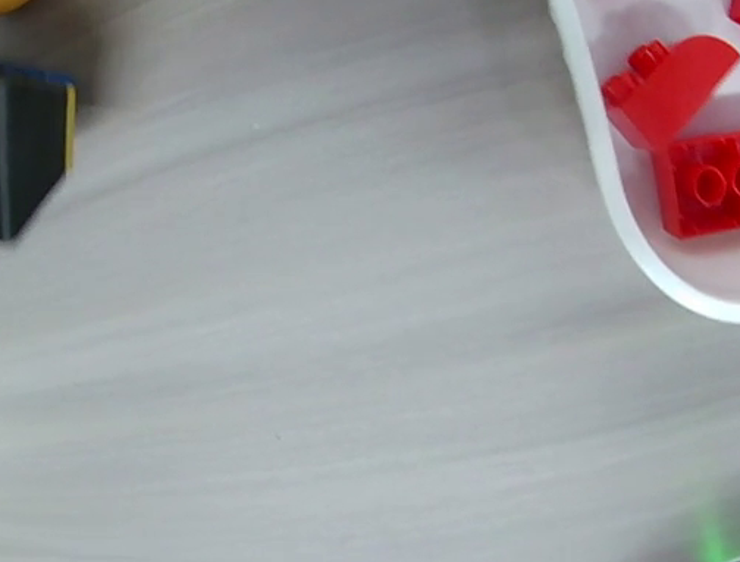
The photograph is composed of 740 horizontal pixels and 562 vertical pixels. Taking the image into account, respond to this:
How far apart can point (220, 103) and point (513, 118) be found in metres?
0.11

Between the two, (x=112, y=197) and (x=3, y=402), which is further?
(x=3, y=402)

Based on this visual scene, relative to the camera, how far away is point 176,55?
8.70 inches

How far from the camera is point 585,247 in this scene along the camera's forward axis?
0.703 feet

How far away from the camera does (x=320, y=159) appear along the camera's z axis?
8.77 inches

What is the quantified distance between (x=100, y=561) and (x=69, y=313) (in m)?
0.15

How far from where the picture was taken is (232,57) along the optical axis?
0.22 meters

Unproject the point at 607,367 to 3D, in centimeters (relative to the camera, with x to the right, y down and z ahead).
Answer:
(9.1, 3.2, 22.3)

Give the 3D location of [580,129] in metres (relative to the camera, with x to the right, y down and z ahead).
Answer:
(0.075, -0.053, 0.204)

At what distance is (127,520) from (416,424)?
0.527 ft

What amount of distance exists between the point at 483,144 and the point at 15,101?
0.518 ft

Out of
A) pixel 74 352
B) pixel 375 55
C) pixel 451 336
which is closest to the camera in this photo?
pixel 375 55

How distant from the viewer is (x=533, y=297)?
8.75 inches

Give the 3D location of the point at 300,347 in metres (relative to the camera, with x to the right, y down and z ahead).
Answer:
(-0.027, 0.026, 0.242)

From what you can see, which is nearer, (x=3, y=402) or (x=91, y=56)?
(x=91, y=56)

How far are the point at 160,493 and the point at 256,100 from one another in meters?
0.19

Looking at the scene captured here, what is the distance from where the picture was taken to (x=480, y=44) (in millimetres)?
204

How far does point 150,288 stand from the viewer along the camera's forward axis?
0.810ft

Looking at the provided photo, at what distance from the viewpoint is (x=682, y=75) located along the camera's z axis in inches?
6.52

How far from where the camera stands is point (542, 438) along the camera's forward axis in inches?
9.22

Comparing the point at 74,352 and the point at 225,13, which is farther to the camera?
the point at 74,352

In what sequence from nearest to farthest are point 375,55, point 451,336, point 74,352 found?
1. point 375,55
2. point 451,336
3. point 74,352

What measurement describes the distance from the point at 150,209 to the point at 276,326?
70 mm
